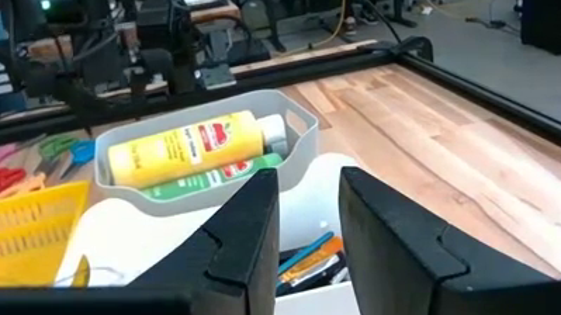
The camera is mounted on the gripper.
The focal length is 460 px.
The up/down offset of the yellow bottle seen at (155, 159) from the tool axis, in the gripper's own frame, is 11.7cm down.
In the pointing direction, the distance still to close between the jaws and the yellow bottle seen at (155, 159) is 26.3cm.
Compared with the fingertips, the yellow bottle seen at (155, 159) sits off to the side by 11.3cm left.
